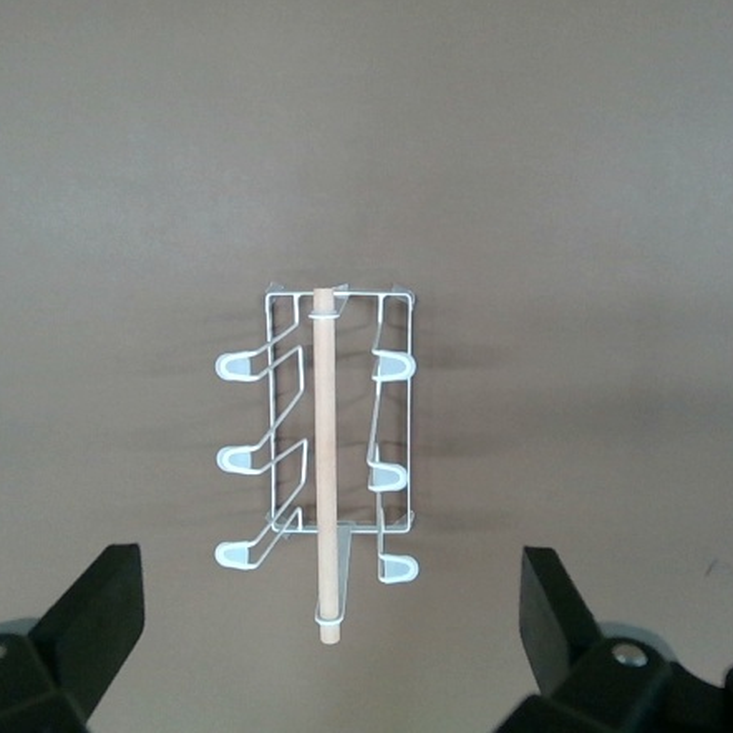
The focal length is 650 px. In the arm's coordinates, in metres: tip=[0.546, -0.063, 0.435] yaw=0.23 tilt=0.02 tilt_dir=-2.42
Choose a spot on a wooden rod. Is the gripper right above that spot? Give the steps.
Wooden rod: at (324, 294)
Going straight down, the gripper lands at: (369, 363)
Offset right in the image ≈ -0.024 m
Offset up in the image ≈ 0.068 m
Image right, in the arm's axes = (cos(yaw), sin(yaw)) = (cos(0.23), sin(0.23)) = (0.974, 0.228)
Image up, in the arm's axes = (-sin(yaw), cos(yaw)) = (-0.228, 0.974)
Move = offset right × image right + offset up × image up = -0.024 × (0.974, 0.228) + 0.068 × (-0.228, 0.974) = (-0.039, 0.061) m
Target = tip + move = (0.546, -0.063) + (-0.039, 0.061) = (0.507, -0.002) m
Distance to move = √((-0.039)² + 0.061²) = 0.072 m
Lined up (within 0.02 m)? 0.072 ≥ 0.02, so no
